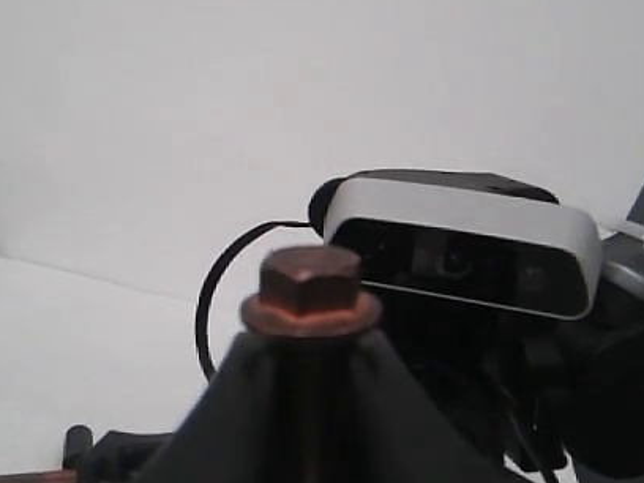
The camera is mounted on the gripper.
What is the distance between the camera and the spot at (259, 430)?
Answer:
around 0.089 m
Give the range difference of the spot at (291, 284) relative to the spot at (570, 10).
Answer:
around -0.601 m
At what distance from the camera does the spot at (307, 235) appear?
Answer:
around 0.789 m
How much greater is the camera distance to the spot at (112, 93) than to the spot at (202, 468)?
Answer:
around 0.716 m
